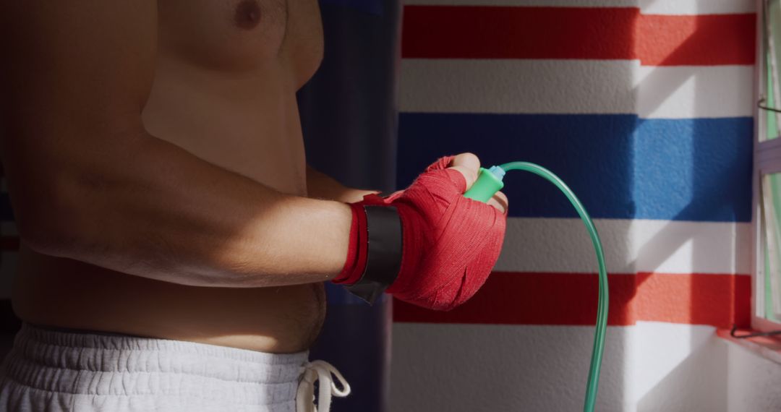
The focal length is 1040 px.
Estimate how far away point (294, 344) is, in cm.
98.6
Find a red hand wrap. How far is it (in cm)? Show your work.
Position in the image: (434, 239)
Edge pixels: (334, 280), (501, 213)
Size in the image = √((501 − 334)² + (280 − 213)²) = 180 px
Actual size ≈ 16.1 cm
Depth = focal length × actual size ÷ size in the image = 1040 × 16.1 ÷ 180 = 93.0 cm
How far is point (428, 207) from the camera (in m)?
0.92
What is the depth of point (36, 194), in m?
0.81
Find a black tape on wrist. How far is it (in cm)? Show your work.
Position in the image: (380, 253)
Edge pixels: (370, 303), (390, 206)
Size in the image = √((390 − 370)² + (303 − 206)²) = 99 px
Actual size ≈ 8.5 cm
Depth = focal length × actual size ÷ size in the image = 1040 × 8.5 ÷ 99 = 89.3 cm
